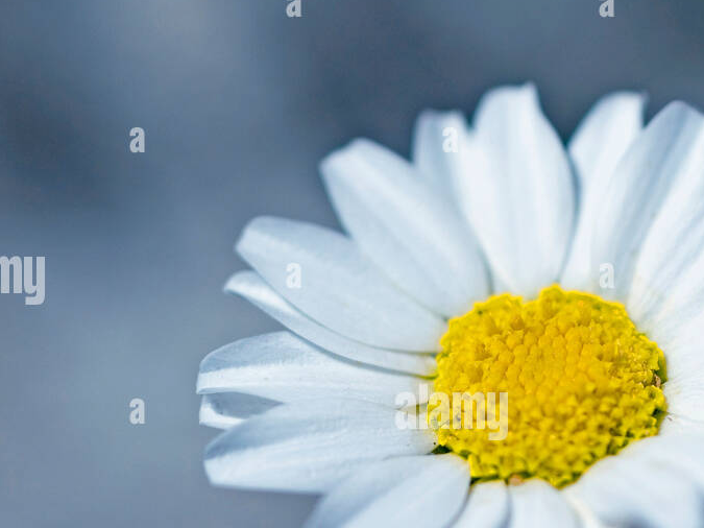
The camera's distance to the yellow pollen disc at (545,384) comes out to 0.09 m.
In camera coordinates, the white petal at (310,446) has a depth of 0.09 m.
